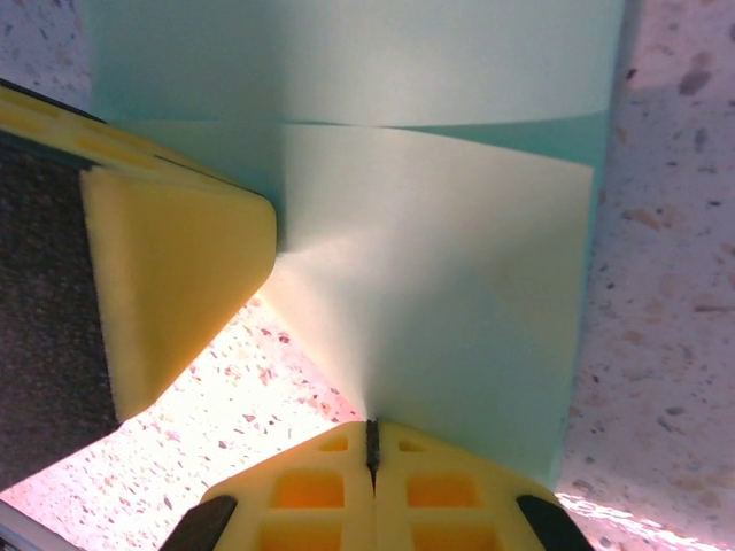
Of the point at (606, 315) and the point at (184, 443), which sits deeper in the scene? -> the point at (184, 443)
The point at (523, 432) — depth? -> 8.0 cm
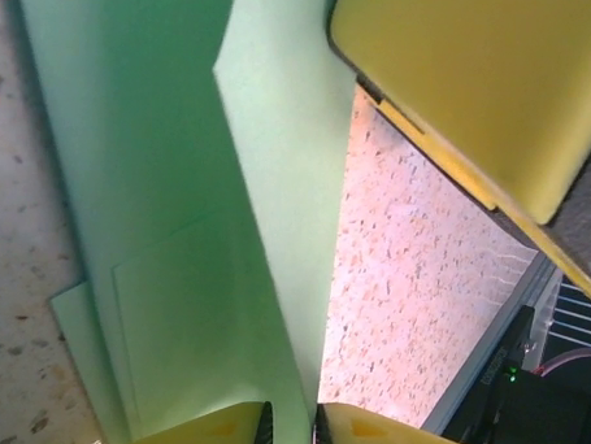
Of the point at (448, 403) and the point at (125, 353), which sits deeper in the scene? -> the point at (448, 403)
The point at (408, 214) — depth? -> 17.3 cm
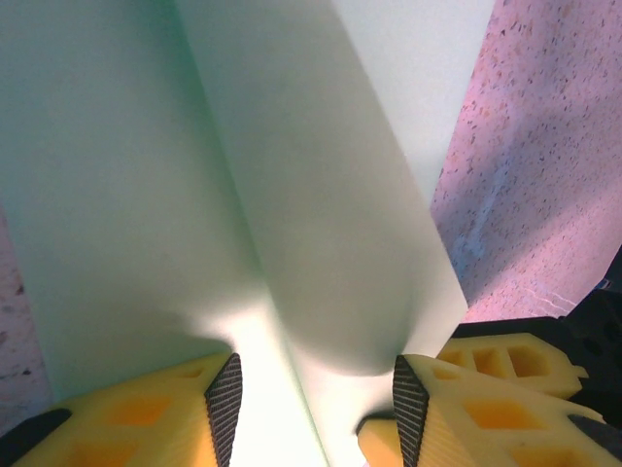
Of the point at (293, 427) and the point at (136, 432), which sits deeper in the scene? -> the point at (293, 427)
The point at (191, 316) — depth? -> 7.9 cm
